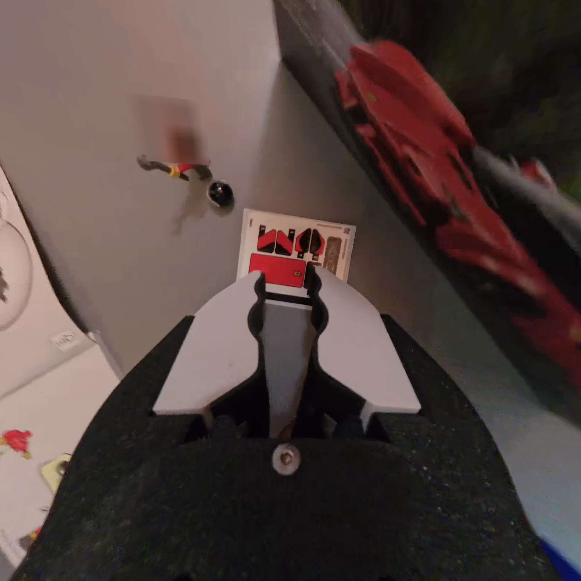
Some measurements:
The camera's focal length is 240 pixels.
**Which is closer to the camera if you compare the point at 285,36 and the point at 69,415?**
The point at 285,36

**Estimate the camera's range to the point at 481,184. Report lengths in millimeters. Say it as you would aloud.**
Seventy-three millimetres

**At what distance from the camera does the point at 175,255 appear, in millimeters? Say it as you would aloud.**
One hundred forty-eight millimetres

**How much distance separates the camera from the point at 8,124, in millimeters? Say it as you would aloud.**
One hundred forty-four millimetres

